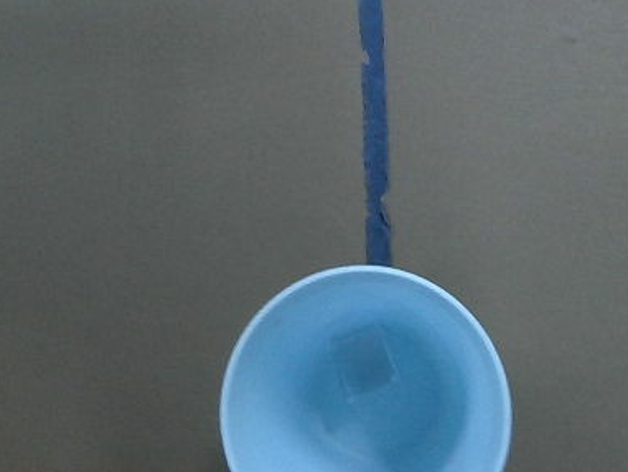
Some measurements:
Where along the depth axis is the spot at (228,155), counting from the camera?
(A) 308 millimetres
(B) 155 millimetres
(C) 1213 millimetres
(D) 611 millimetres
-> A
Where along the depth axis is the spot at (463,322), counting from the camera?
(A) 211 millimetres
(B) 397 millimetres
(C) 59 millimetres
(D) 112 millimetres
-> A
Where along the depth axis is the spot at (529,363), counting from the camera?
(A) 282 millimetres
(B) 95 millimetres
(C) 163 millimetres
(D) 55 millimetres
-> A
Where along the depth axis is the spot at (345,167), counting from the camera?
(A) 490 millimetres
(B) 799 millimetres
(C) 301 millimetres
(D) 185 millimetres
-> C
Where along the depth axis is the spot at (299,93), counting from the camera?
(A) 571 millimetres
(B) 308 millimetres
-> B
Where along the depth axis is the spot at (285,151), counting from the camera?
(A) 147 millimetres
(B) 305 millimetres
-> B
